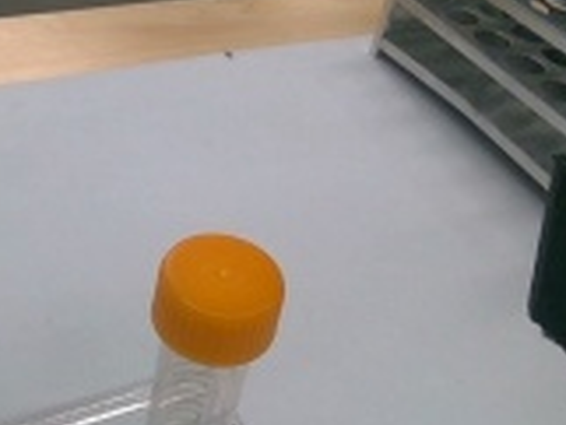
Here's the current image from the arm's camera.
[request] Figure out whether the surface at 188,36 or the surface at 223,184 is nearer the camera. Answer in a sentence.
[reply] Comparing how far the surface at 223,184 and the surface at 188,36 are from the camera, the nearer is the surface at 223,184.
[request] what is distance of the surface at 423,114 to the camera
Answer in a sentence.
[reply] Relative to the camera, the surface at 423,114 sits at a depth of 40.7 centimeters.
[request] Checking: how far is the surface at 497,261 from my camera right now? Answer in a sentence.
[reply] The depth of the surface at 497,261 is 33.2 centimeters.
[request] Could you tell me how far apart the surface at 188,36 and the surface at 497,261 really are? Reply in plain English.
[reply] Straight-line distance, the surface at 188,36 to the surface at 497,261: 23.3 centimeters.
[request] Which is the more distant of the surface at 177,191 and the surface at 490,82? Answer in a sentence.
[reply] Of the surface at 177,191 and the surface at 490,82, the more distant from the viewpoint is the surface at 490,82.
[request] Roughly how far is the surface at 223,184 from the surface at 177,191 in the actual scene? Answer in a sentence.
[reply] The estimated distance from the surface at 177,191 to the surface at 223,184 is 2.1 centimeters.
[request] Camera distance of the surface at 72,395? Answer in a sentence.
[reply] Relative to the camera, the surface at 72,395 sits at a depth of 23.8 centimeters.
